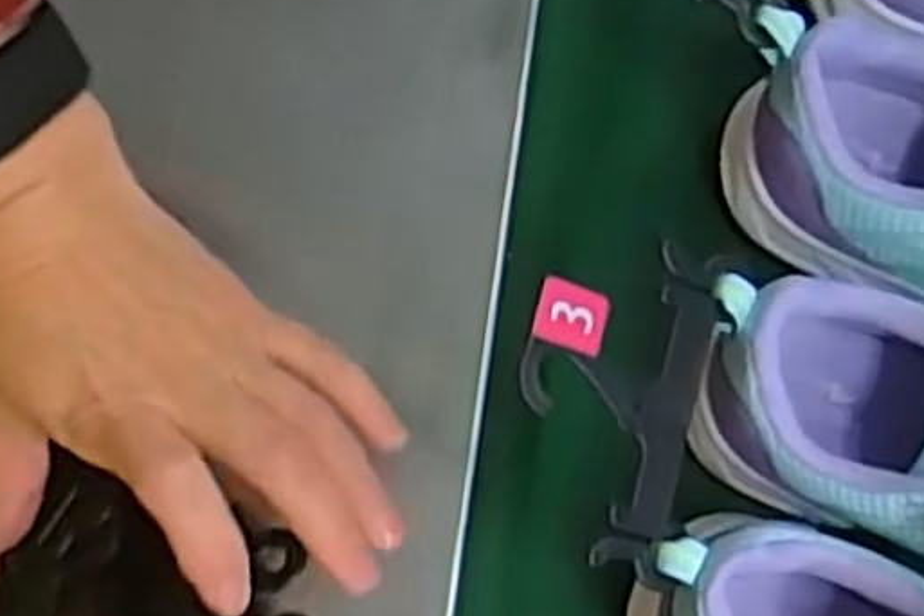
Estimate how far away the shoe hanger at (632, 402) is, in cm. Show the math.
Edge pixels: (662, 241), (597, 566)
Actual size ≈ 9.8 cm
Size in the image = sqrt((662 - 597)^2 + (566 - 241)^2) = 331 px
Focal length ≈ 1240 px
Distance = focal length * actual size / size in the image = 1240 * 9.8 / 331 = 36.7 cm
